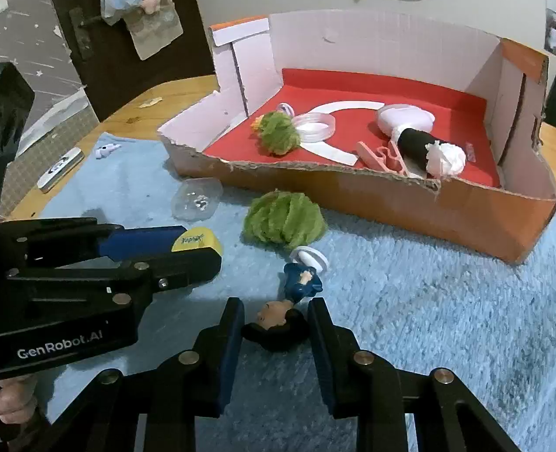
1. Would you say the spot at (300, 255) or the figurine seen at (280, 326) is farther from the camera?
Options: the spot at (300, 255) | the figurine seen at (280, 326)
the spot at (300, 255)
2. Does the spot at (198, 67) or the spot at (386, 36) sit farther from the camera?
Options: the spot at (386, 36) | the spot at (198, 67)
the spot at (198, 67)
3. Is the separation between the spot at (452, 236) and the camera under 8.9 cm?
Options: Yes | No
No
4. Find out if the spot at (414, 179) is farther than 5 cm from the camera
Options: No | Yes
Yes
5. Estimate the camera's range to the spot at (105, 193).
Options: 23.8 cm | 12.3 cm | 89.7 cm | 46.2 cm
23.8 cm
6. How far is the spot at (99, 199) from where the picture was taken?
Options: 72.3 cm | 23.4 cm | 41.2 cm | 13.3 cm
23.4 cm
